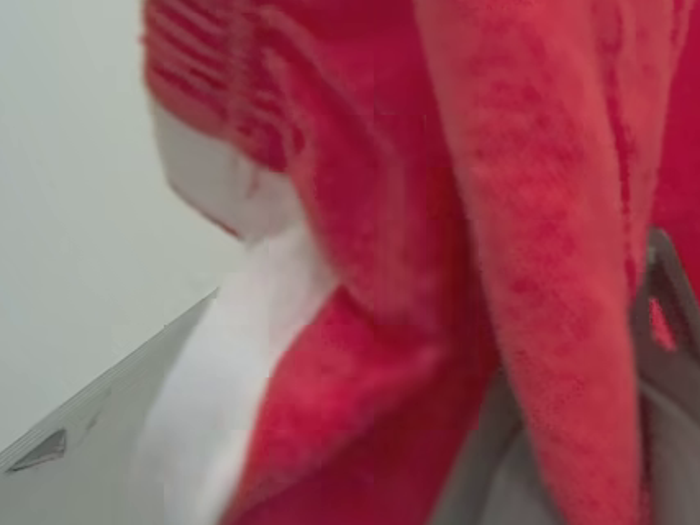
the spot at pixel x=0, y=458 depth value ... 0.78 meters
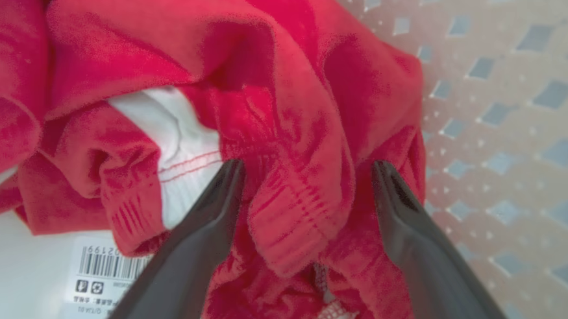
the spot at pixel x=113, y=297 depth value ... 0.16 meters
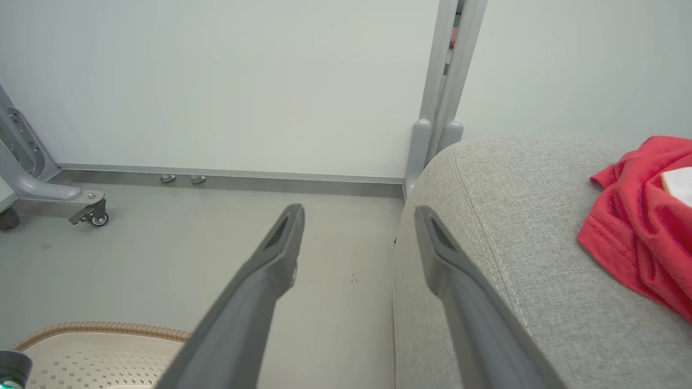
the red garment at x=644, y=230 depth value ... 0.14 meters
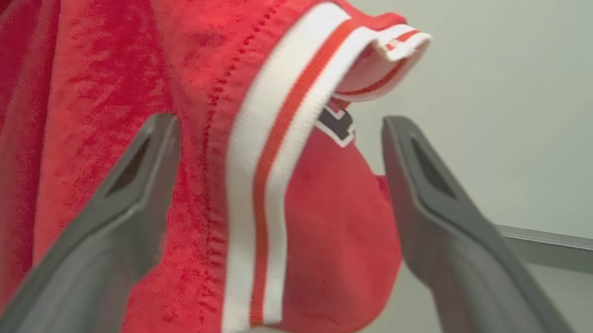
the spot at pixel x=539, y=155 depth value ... 0.72 meters
